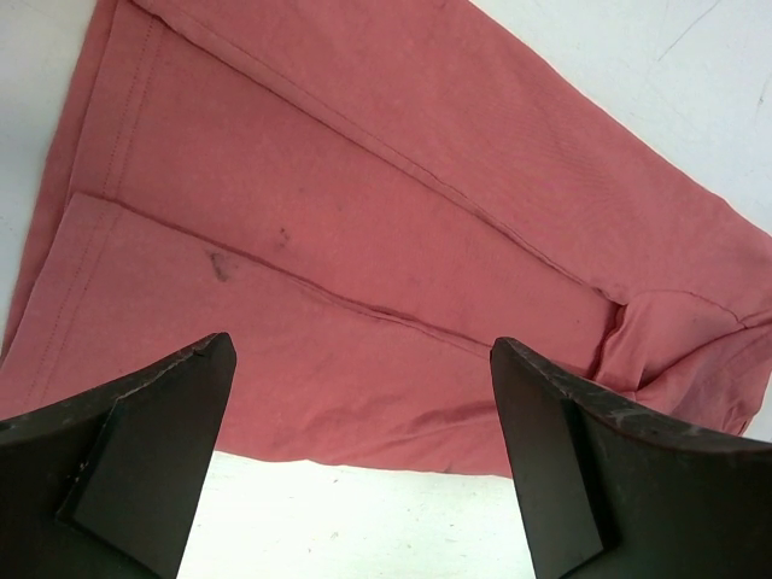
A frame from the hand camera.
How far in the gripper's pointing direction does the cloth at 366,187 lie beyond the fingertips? 138 mm.
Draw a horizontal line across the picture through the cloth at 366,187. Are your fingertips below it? Yes.
